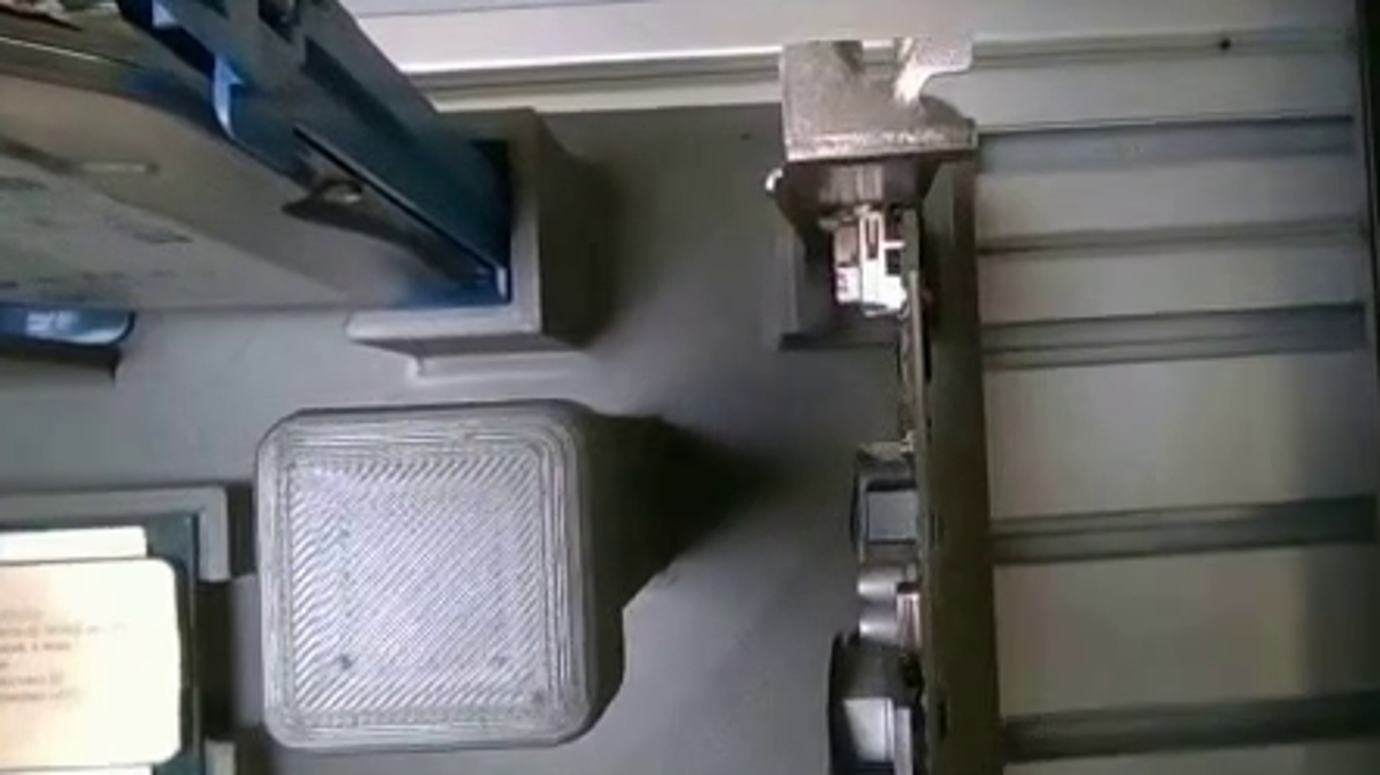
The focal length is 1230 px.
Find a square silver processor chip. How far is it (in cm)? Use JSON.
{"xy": [63, 648], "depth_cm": 22.4}
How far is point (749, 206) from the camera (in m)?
0.24
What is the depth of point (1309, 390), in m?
0.25
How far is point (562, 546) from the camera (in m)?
0.10
